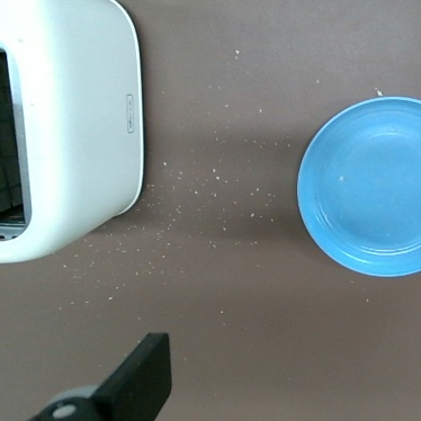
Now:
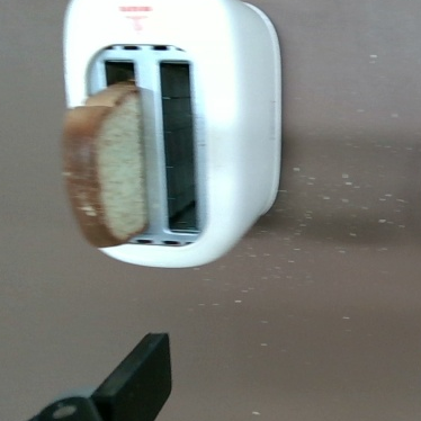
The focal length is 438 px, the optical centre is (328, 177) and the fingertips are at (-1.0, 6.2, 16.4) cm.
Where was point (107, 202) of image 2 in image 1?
out of view
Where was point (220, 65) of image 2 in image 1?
[37, 55]
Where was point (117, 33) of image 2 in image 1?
out of view
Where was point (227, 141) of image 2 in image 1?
[51, 133]
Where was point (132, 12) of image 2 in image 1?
out of view
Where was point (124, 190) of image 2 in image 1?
out of view
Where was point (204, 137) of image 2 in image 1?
[23, 129]
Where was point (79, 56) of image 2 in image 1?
out of view
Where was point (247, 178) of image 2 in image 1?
[80, 171]
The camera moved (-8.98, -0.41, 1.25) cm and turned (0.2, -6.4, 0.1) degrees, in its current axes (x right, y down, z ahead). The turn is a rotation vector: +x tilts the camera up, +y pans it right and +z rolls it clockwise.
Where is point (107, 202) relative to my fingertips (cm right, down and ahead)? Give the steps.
Same point in image 1: out of view, so can't triangulate
Estimated depth ≈ 27.7 cm
Right of the camera = (x - centre x) × depth / focal length = (107 - 328) × 27.7 / 438 = -14.0 cm
Down from the camera = (y - centre y) × depth / focal length = (202 - 177) × 27.7 / 438 = 1.6 cm
Offset = (right, down, depth) - fingertips = (-14.0, 1.6, 27.7) - (-1.0, 6.2, 16.4) = (-13.0, -4.6, 11.3) cm
Between the fingers? no
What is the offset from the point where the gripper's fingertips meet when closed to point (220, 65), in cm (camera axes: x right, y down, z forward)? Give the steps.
Same point in image 1: (37, 55)
Lens distortion: small
Corrected for the turn = (37, 55) rotated by (-0.2, 6.4, -0.1) degrees = (103, 65)
Parallax in x = 103 - 220 = -117 px
Pixels from centre = 103 - 328 = -225 px
Depth = (focal length × move right - pixels from centre × move ahead) / parallax = (438 × (-8.98) - (-225) × 1.25) / (-117) = (-3933.24 - (-281.25)) / (-117) = -3651.99 / (-117) = 31.2 cm
Right of the camera = (x - centre x) × depth / focal length = (220 - 328) × 31.2 / 438 = -7.7 cm
Down from the camera = (y - centre y) × depth / focal length = (65 - 177) × 31.2 / 438 = -8.0 cm
Offset = (right, down, depth) - fingertips = (-7.7, -8.0, 31.2) - (-1.0, 6.2, 16.4) = (-6.7, -14.2, 14.8) cm
Between the fingers? no
